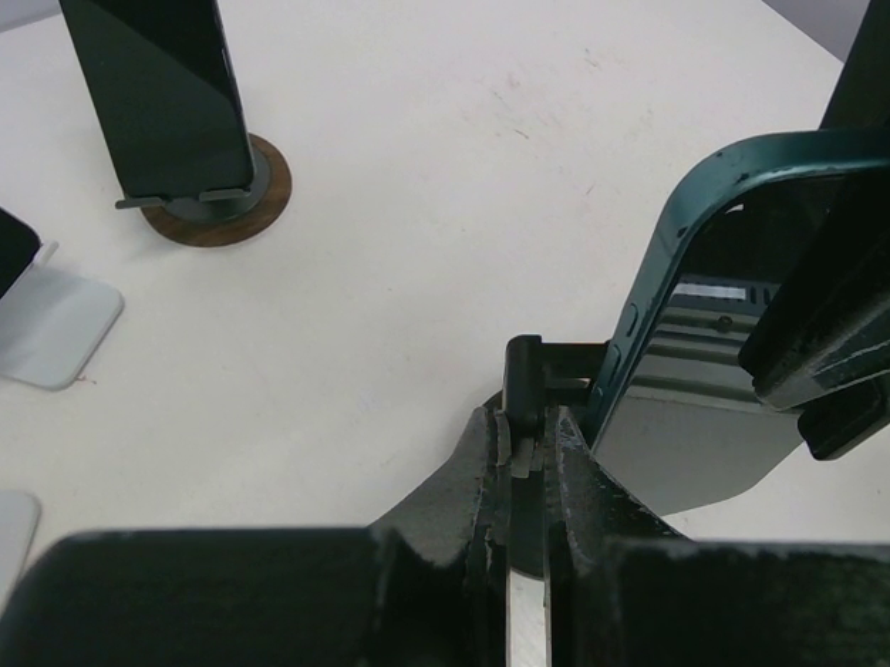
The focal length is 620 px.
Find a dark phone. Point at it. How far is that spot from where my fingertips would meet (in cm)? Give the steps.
Where the fingertips would meet: pixel (530, 423), depth ~ 14.9 cm
Dark phone: pixel (149, 46), depth ~ 30.9 cm
Ahead = object depth - fingertip depth = 30.9 - 14.9 = 16.0 cm
Right of the fingertips ~ -19.5 cm
Down from the fingertips ~ -17.1 cm
Distance = sqrt(ahead**2 + right**2 + down**2) = sqrt(16.0**2 + (-19.5)**2 + (-17.1)**2) = 30.5 cm
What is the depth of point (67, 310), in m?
0.347
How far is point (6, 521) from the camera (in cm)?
29.8
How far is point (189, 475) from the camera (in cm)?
32.1
